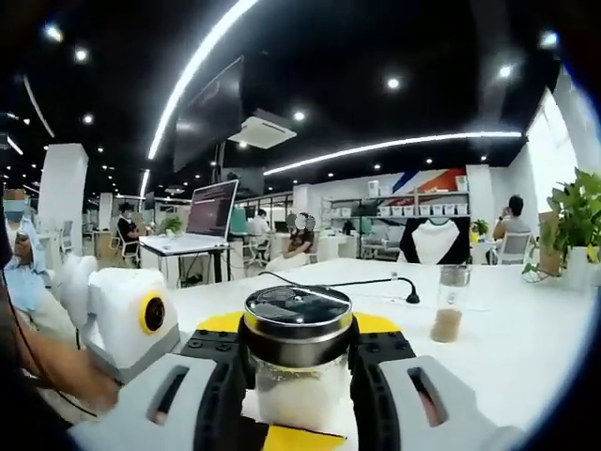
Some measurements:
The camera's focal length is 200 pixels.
Q1. Straight-line distance, the surface at (194, 300) to the surface at (266, 285)? No need to be exact.
A1. Roughly 30 centimetres

Q2. how far away is the surface at (266, 285) from the camera in this shot
No need to be exact.
A2. Roughly 70 centimetres

Q3. What's the camera depth reading for the surface at (290, 358)? No need to be exact.
A3. Roughly 8 centimetres

Q4. What's farther from the viewpoint: the surface at (194, 300) or the surface at (282, 328)?
A4. The surface at (194, 300)

Q5. Looking at this photo, would you say the surface at (439, 335) is nearer to the camera than the surface at (200, 321)?
A5. Yes

